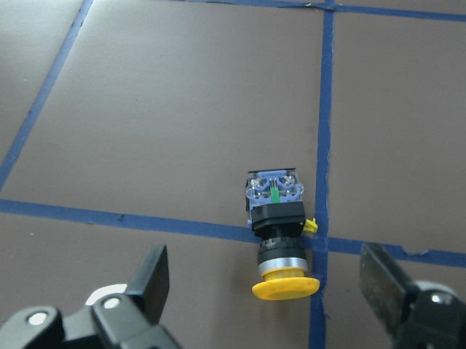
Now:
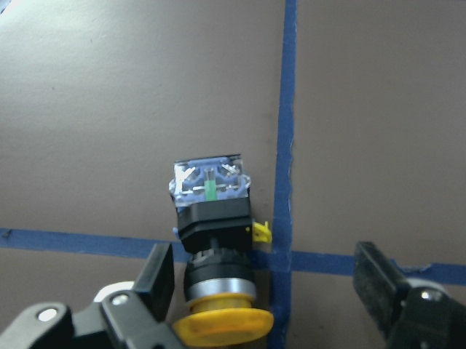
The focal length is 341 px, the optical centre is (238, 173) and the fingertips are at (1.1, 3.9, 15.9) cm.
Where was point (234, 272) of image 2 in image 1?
[294, 253]
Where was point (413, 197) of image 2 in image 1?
[419, 199]
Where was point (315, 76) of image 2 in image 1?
[348, 95]
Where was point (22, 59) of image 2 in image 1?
[107, 72]
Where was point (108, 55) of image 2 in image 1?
[177, 71]
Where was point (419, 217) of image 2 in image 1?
[423, 215]
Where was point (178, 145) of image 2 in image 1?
[241, 152]
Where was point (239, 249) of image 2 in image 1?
[295, 237]
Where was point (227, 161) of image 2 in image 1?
[286, 172]
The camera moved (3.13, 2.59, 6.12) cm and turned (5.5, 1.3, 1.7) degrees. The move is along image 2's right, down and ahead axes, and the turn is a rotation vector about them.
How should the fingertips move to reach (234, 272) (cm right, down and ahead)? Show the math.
Same point in image 1: (294, 253)
Lens distortion: small
Without the rotation = (294, 253) rotated by (-5.5, -1.3, -1.7) degrees = (290, 286)
Shift in x = 290 - 234 = 56 px
Pixels from centre = 290 - 238 = 52 px
Depth = (focal length · move right - pixels from centre · move ahead) / shift = (341 · 3.13 - 52 · 6.12) / 56 = (1067.33 - 318.24) / 56 = 749.09 / 56 = 13.4 cm
Right of the camera = (x - centre x) · depth / focal length = (234 - 238) · 13.4 / 341 = -0.2 cm
Down from the camera = (y - centre y) · depth / focal length = (272 - 173) · 13.4 / 341 = 3.9 cm
From the fingertips = (right, down, depth) - fingertips = (-0.2, 3.9, 13.4) - (1.1, 3.9, 15.9) = (-1.3, 0.0, -2.5) cm
Between the fingers? maybe
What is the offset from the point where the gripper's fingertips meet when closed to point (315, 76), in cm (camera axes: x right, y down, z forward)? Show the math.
Same point in image 1: (348, 95)
Lens distortion: small
Without the rotation = (348, 95) rotated by (-5.5, -1.3, -1.7) degrees = (336, 126)
Shift in y = 126 - 76 = 50 px
Pixels from centre = 126 - 173 = -47 px
Depth = (focal length · move down - pixels from centre · move ahead) / shift = (341 · 2.59 - (-47) · 6.12) / 50 = (883.19 - (-287.64)) / 50 = 1170.83 / 50 = 23.4 cm
Right of the camera = (x - centre x) · depth / focal length = (315 - 238) · 23.4 / 341 = 5.3 cm
Down from the camera = (y - centre y) · depth / focal length = (76 - 173) · 23.4 / 341 = -6.7 cm
From the fingertips = (right, down, depth) - fingertips = (5.3, -6.7, 23.4) - (1.1, 3.9, 15.9) = (4.2, -10.6, 7.5) cm
Between the fingers? no
